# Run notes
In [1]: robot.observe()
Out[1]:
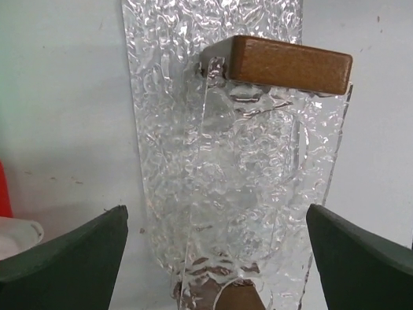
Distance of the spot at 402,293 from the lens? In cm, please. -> The camera is 7cm from the spot at 402,293.
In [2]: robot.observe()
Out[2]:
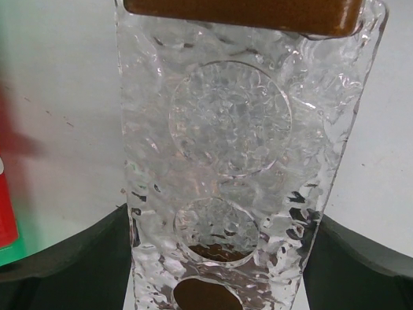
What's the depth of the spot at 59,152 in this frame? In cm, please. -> Roughly 22cm.
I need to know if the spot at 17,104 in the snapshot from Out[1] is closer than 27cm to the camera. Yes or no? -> Yes.
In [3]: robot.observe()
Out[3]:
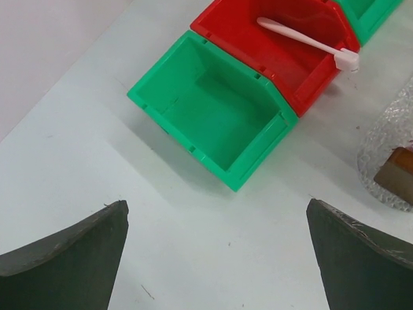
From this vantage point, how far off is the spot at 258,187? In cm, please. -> Around 39cm.
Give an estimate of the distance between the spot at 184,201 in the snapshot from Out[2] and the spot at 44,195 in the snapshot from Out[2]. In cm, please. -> Just about 18cm.
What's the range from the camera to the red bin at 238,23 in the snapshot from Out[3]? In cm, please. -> The camera is 46cm from the red bin at 238,23 in the snapshot from Out[3].
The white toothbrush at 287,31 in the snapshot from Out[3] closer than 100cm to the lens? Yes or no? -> Yes.
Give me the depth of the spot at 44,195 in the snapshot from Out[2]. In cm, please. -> Roughly 24cm.
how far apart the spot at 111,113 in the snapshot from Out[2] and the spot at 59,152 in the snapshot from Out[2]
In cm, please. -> Approximately 6cm.
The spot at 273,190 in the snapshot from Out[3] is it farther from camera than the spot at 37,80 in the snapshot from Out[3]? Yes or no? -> No.
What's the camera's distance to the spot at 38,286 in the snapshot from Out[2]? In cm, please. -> I'd estimate 7cm.
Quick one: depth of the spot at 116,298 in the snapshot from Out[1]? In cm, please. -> Its depth is about 24cm.
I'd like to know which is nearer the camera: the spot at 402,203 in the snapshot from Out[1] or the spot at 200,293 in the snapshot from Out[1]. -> the spot at 200,293 in the snapshot from Out[1]
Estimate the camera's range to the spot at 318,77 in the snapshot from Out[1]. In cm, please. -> I'd estimate 14cm.
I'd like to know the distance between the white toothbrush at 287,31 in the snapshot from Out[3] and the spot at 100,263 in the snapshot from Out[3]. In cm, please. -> About 39cm.
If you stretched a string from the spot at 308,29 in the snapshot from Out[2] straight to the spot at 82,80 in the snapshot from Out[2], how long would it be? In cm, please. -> The distance is about 15cm.
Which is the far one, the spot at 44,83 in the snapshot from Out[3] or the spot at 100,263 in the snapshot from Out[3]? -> The more distant is the spot at 44,83 in the snapshot from Out[3].
